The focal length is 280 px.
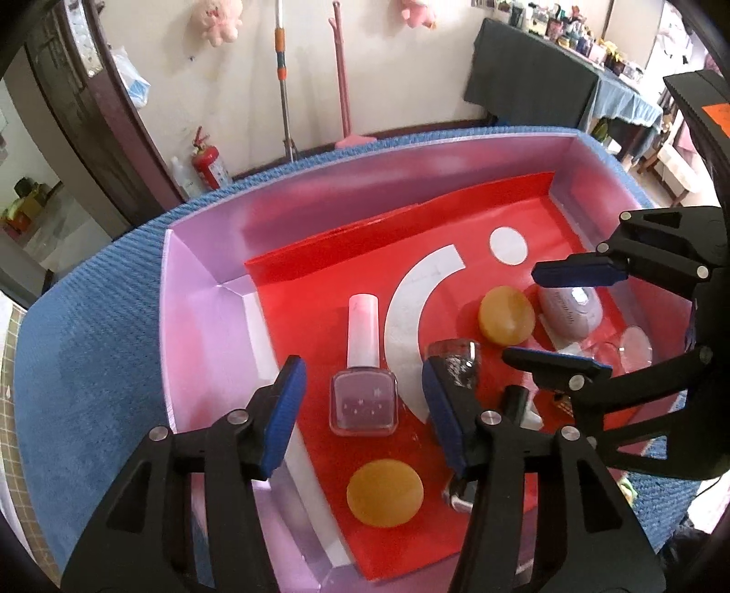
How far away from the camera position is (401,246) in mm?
184

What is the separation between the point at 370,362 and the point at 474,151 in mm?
142

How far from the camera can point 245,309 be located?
17.2 cm

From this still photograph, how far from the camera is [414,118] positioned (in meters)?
1.260

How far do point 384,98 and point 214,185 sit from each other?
2.895 ft

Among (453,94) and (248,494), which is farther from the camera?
(453,94)

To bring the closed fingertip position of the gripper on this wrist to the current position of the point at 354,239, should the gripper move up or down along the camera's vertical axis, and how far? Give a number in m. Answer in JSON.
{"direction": "up", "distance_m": 0.066}

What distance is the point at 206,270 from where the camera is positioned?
0.525ft

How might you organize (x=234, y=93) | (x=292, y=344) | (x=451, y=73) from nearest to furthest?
(x=292, y=344), (x=234, y=93), (x=451, y=73)

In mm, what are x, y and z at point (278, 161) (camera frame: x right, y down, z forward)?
(-407, -628, 1218)

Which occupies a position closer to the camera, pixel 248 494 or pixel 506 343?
pixel 248 494

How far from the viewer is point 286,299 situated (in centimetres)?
17.2

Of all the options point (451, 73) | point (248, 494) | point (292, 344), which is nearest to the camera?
point (248, 494)

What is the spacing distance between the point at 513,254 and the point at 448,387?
13.4cm

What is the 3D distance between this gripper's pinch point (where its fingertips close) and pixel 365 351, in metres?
0.012

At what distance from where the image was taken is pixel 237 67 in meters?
0.733

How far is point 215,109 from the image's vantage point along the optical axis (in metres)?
0.852

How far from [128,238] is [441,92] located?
149.1 centimetres

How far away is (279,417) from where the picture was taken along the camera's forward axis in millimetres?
82

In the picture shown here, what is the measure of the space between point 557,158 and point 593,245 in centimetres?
8.1

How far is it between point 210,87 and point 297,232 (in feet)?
3.626

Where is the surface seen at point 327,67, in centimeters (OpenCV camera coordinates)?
(-14.2, -91.4, 87.6)

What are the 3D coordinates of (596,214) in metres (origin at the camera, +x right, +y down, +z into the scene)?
(0.196, -0.064, 0.169)

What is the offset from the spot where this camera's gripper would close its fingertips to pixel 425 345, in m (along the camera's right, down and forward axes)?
(0.037, -0.003, 0.028)

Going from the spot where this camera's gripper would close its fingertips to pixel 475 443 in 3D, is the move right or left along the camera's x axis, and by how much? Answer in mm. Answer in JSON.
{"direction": "right", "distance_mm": 32}

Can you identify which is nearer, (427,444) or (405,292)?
(427,444)

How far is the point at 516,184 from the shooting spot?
0.183 metres
